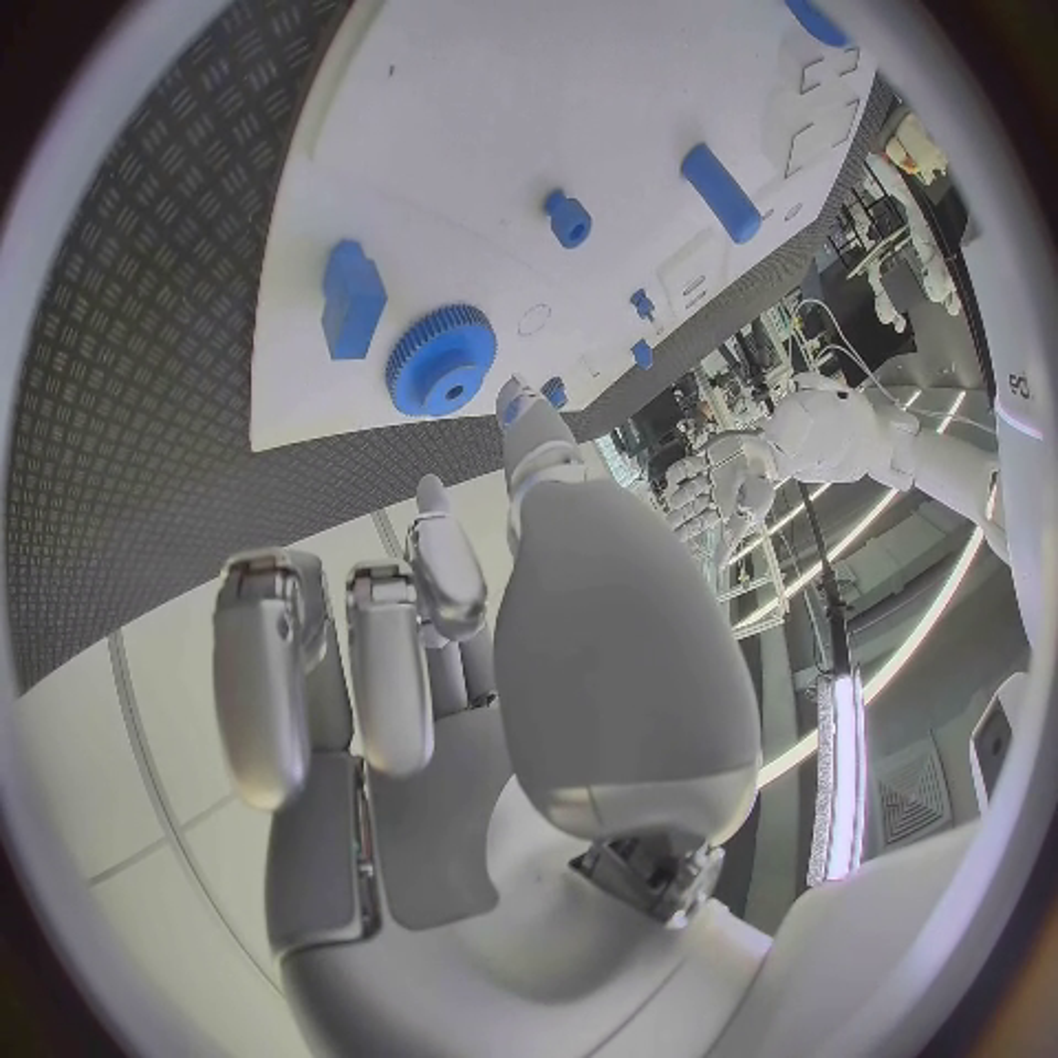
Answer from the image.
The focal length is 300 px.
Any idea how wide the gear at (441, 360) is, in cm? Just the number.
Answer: 5.4
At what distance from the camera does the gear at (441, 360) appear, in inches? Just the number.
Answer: 4.8
